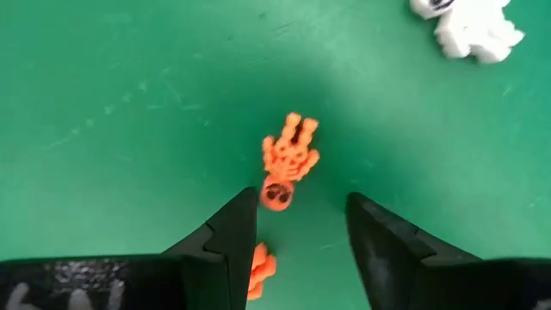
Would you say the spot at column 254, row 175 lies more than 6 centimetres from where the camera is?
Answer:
Yep
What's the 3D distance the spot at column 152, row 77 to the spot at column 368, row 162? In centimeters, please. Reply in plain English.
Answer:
9.0 centimetres
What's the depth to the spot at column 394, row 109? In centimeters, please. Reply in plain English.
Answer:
10.5 centimetres from the camera.
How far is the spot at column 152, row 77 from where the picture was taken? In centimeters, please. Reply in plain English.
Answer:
About 10.6 centimetres from the camera.
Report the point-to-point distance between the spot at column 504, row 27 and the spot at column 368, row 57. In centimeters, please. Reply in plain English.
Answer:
Looks like 4.3 centimetres.
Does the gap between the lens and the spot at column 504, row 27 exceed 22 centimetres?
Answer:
Nope
